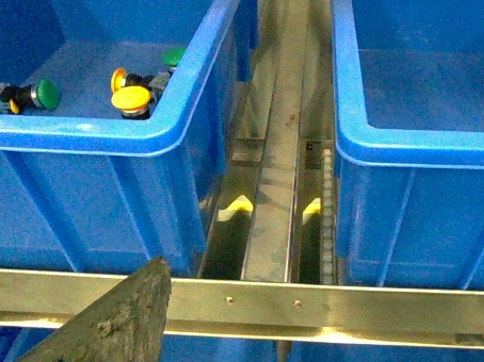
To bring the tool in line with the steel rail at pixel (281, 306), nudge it left.
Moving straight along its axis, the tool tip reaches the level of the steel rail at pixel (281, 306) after 0.162 meters.
